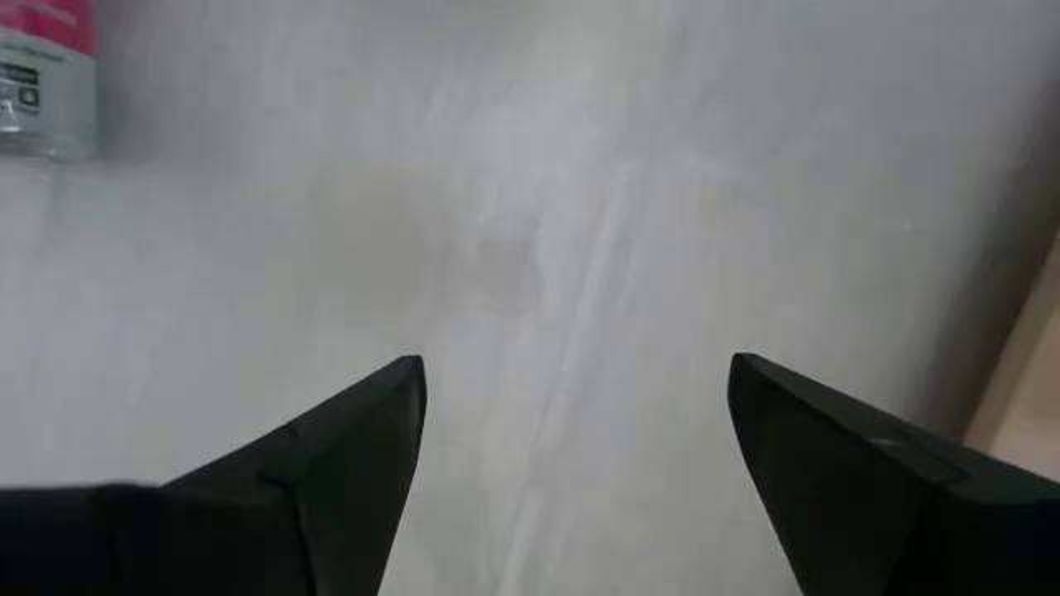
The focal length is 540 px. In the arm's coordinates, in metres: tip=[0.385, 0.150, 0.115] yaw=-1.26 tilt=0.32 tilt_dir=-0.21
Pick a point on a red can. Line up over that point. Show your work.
Red can: pixel (42, 76)
Going straight down, the gripper lands at: (506, 322)
Error right in the image ≈ -0.133 m
Error up in the image ≈ 0.074 m
Image right, in the arm's axes = (cos(yaw), sin(yaw)) = (cos(-1.26), sin(-1.26)) = (0.306, -0.952)
Image up, in the arm's axes = (-sin(yaw), cos(yaw)) = (0.952, 0.306)
Move = error right · image right + error up · image up = -0.133 · (0.306, -0.952) + 0.074 · (0.952, 0.306) = (0.030, 0.149) m
Target = tip + move = (0.385, 0.150) + (0.030, 0.149) = (0.415, 0.299) m
Distance to move = √(0.030² + 0.149²) = 0.152 m
Lined up before moving (within 0.02 m)? 0.152 ≥ 0.02, so no
